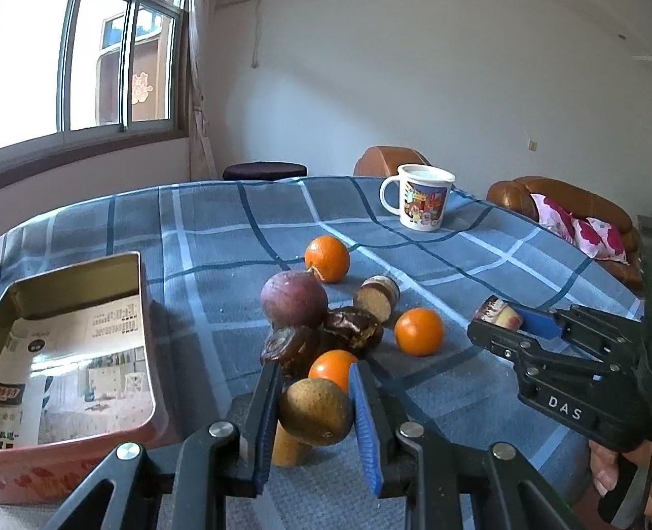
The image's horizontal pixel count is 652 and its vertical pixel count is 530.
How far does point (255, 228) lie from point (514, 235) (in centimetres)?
40.0

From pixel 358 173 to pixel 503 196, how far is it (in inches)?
49.28

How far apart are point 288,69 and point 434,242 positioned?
7.885 feet

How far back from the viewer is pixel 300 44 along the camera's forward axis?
210.4cm

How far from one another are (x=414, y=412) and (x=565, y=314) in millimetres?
133

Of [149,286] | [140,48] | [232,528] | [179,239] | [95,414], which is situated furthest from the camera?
[140,48]

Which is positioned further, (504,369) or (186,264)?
(186,264)

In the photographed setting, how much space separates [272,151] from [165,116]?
3.128ft

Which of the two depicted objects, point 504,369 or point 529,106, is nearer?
point 504,369

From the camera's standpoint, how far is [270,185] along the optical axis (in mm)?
497

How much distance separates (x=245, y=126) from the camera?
242.7 cm

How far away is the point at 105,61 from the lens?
45.06 inches

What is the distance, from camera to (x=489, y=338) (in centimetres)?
18.1

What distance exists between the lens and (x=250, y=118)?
2.402 metres

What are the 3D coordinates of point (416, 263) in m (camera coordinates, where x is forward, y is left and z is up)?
(0.378, -0.113, 0.002)

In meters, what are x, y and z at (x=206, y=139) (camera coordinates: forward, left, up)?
(2.256, 0.950, 1.032)

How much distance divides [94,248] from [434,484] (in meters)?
0.439

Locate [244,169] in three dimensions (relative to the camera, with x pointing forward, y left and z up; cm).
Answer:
(220.3, 60.2, 72.4)

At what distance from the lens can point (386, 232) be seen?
1.579ft

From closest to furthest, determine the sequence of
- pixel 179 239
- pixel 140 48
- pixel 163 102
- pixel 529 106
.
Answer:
pixel 179 239, pixel 140 48, pixel 163 102, pixel 529 106

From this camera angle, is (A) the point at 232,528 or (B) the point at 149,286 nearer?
(A) the point at 232,528

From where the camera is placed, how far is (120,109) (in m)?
1.405

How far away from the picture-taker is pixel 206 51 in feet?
6.366
